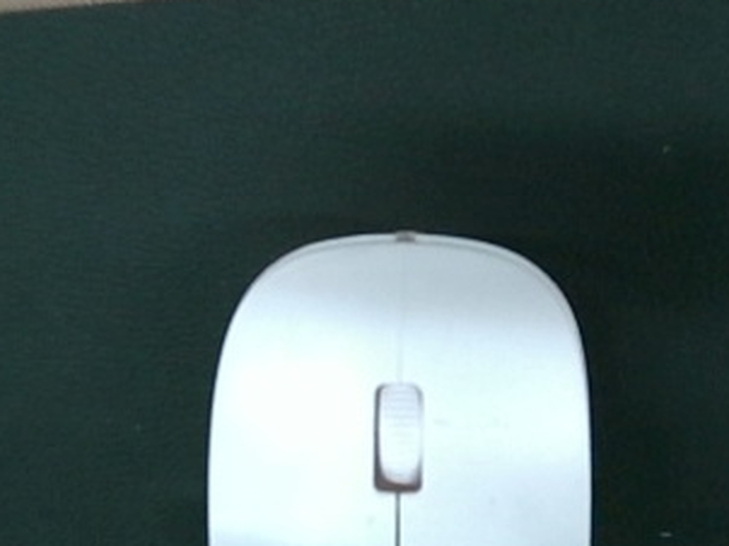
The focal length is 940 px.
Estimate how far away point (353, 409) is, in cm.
14.2
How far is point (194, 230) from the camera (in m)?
0.17
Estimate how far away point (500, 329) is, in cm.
14.1
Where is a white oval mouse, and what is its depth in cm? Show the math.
Location: (397, 455)
Edge pixels: (211, 543), (590, 543)
Apparent size = 590 − 211 = 379 px
True size ≈ 5.9 cm
Distance = focal length × true size / apparent size = 940 × 5.9 / 379 = 14.6 cm
